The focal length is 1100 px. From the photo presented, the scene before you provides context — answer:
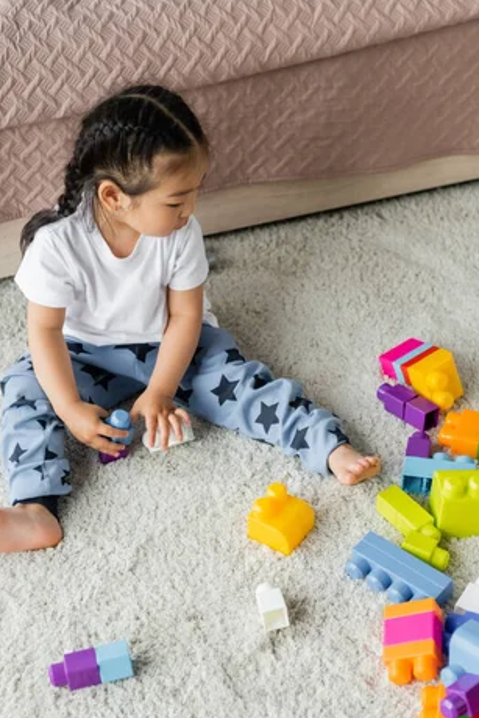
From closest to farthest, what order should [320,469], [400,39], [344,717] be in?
1. [344,717]
2. [320,469]
3. [400,39]

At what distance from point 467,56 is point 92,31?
1.96ft

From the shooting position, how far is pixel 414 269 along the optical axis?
1763 millimetres

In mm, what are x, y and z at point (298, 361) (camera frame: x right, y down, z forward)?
(87, 3, 1622)

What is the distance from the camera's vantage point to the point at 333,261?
5.88ft

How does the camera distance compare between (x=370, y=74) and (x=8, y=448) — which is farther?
(x=370, y=74)

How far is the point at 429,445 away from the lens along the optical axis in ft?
4.73

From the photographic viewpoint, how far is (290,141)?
68.9 inches

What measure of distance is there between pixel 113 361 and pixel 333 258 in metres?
0.45

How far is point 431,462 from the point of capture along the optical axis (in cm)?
139

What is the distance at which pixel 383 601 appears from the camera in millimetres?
1275

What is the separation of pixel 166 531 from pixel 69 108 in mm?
635

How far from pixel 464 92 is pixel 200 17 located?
18.2 inches

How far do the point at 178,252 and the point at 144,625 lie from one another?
18.8 inches

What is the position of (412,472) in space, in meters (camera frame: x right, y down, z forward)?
(0.22, 0.14, 1.39)

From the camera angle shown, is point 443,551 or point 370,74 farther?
point 370,74

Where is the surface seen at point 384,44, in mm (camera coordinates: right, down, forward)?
(224, -485, 1693)

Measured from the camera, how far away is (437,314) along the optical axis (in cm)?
168

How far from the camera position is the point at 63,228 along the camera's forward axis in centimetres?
141

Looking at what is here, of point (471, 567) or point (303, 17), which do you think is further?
point (303, 17)

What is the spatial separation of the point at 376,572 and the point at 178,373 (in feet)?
1.28

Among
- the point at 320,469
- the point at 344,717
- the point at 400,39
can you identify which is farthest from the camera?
the point at 400,39

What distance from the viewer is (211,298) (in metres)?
1.75
